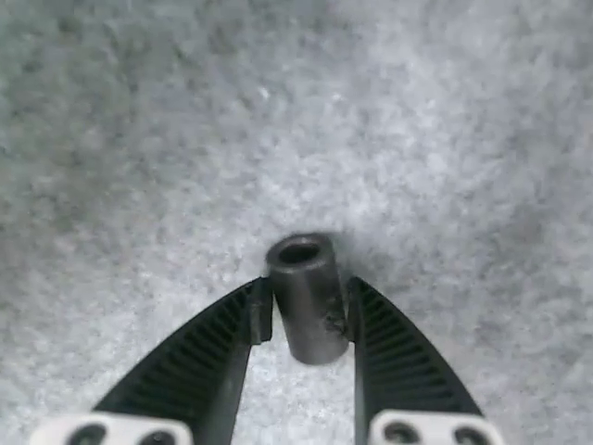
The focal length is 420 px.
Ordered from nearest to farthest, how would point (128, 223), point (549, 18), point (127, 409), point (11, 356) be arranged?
point (127, 409)
point (549, 18)
point (128, 223)
point (11, 356)

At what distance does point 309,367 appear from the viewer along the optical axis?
0.145 metres

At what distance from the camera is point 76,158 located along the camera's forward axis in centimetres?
11.2

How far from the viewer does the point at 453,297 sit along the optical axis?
131 mm

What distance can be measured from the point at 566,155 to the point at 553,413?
10.1 centimetres

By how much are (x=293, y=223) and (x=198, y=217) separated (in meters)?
0.027

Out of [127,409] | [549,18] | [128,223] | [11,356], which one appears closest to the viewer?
[127,409]

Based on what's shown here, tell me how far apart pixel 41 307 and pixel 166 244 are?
49 mm

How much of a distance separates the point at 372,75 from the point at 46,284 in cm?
11.5

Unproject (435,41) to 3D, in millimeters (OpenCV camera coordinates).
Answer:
(31, -43, 99)

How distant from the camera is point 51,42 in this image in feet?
0.327

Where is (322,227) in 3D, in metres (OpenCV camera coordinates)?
(0.005, 0.001, 0.121)

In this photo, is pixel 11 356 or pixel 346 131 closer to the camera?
pixel 346 131

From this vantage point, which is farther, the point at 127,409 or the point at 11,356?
the point at 11,356

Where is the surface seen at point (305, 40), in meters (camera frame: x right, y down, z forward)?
(0.000, -0.043, 0.099)

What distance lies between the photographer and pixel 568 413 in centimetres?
15.4

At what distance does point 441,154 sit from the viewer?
11.1 cm

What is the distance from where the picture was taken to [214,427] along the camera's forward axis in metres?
0.082

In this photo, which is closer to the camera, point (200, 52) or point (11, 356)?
point (200, 52)

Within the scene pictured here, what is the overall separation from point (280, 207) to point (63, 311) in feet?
0.262

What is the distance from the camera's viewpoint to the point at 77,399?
15.2 centimetres

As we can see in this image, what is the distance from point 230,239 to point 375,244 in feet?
0.140

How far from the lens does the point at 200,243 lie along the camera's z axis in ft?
0.405
